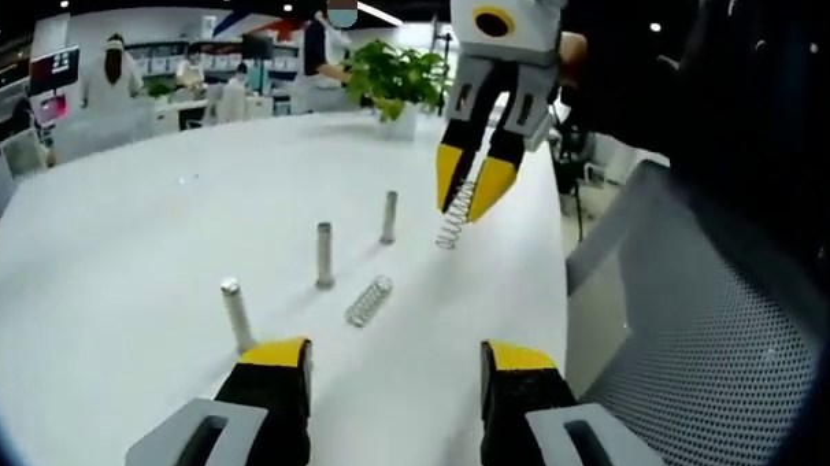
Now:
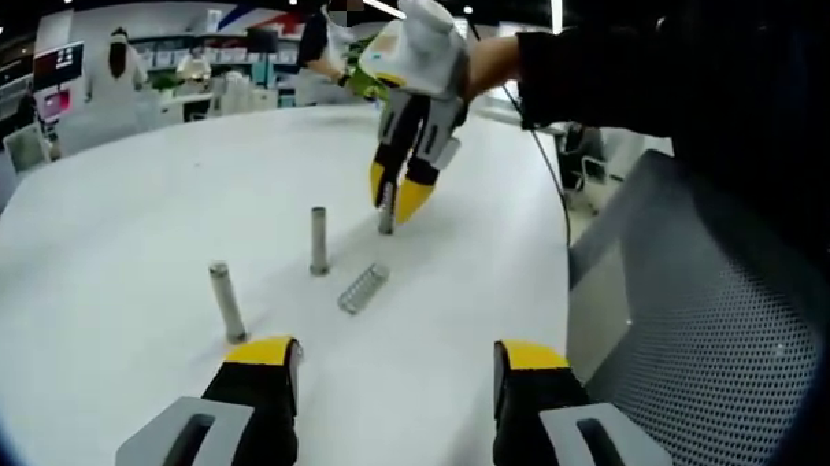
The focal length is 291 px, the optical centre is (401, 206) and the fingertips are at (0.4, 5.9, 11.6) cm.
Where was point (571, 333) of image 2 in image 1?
[571, 340]
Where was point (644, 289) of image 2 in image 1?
[642, 295]
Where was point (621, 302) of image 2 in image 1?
[618, 307]
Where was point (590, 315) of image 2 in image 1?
[589, 322]
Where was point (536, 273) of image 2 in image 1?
[534, 279]
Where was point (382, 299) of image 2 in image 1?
[387, 312]
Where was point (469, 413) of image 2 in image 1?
[461, 417]
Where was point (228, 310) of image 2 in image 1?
[239, 327]
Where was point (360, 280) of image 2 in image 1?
[366, 293]
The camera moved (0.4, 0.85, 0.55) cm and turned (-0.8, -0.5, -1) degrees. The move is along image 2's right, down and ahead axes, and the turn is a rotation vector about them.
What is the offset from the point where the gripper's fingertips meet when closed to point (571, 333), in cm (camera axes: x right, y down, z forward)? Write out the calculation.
Match in image 1: (571, 340)
Lens distortion: too large to triangulate
Depth by eye ≈ 22.1 cm
Right of the camera ≈ 16.0 cm
Down from the camera ≈ 12.0 cm
Offset = (right, down, depth) - fingertips = (16.0, 12.0, 22.1) - (0.4, 5.9, 11.6) = (15.6, 6.1, 10.5) cm
Between the fingers? no
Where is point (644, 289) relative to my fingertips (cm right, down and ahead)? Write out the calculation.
Match in image 1: (642, 295)
Lens distortion: too large to triangulate
Depth by eye ≈ 17.0 cm
Right of the camera ≈ 20.0 cm
Down from the camera ≈ 6.9 cm
Offset = (right, down, depth) - fingertips = (20.0, 6.9, 17.0) - (0.4, 5.9, 11.6) = (19.6, 1.0, 5.4) cm
Between the fingers? no
